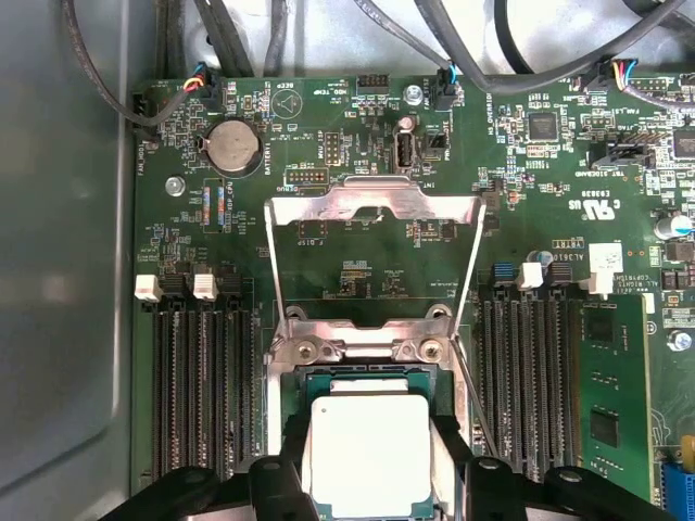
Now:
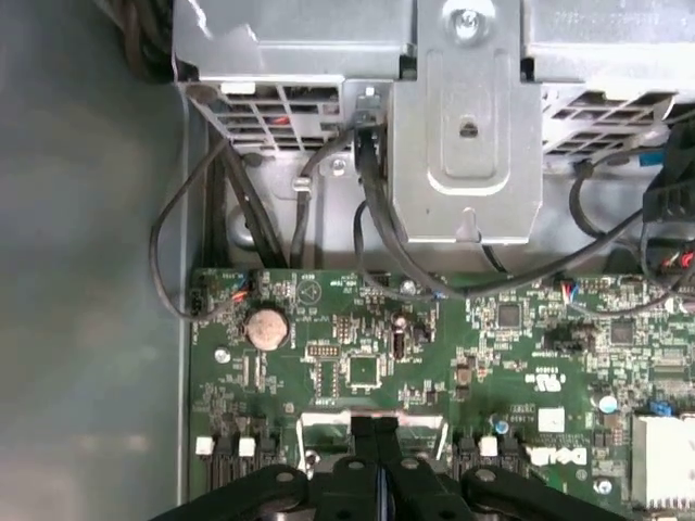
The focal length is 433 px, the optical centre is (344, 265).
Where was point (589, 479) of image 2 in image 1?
[660, 333]
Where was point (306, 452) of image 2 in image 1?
[287, 308]
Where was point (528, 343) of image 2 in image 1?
[569, 160]
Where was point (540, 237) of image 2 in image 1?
[572, 45]
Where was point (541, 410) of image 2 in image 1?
[592, 246]
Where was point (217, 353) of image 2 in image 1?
[169, 183]
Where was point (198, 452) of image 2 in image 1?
[138, 295]
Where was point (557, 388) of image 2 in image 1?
[610, 215]
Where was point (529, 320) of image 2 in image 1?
[568, 132]
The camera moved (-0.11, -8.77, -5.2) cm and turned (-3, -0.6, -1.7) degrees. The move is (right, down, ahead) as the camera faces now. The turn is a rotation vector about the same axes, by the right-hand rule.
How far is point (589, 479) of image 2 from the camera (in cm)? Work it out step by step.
Match in image 1: (660, 333)
Lens distortion: small
With the camera's turn undone = (660, 333) rotated by (3, 0.6, 1.7) degrees = (663, 320)
Disparity in y = 320 − 479 = -159 px
Pixels from centre = 320 − 265 = 55 px
Depth = (focal length × move down − pixels from centre × move ahead) ÷ disparity = (433 × (-8.77) − 55 × (-5.2)) ÷ (-159) = (-3797.41 − (-286)) ÷ (-159) = -3511.41 ÷ (-159) = 22.1 cm
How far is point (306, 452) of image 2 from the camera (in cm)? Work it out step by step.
Match in image 1: (287, 308)
Lens distortion: small
With the camera's turn undone = (287, 308) rotated by (3, 0.6, 1.7) degrees = (291, 284)
Disparity in y = 284 − 452 = -168 px
Pixels from centre = 284 − 265 = 19 px
Depth = (focal length × move down − pixels from centre × move ahead) ÷ disparity = (433 × (-8.77) − 19 × (-5.2)) ÷ (-168) = (-3797.41 − (-98.8)) ÷ (-168) = -3698.61 ÷ (-168) = 22.0 cm
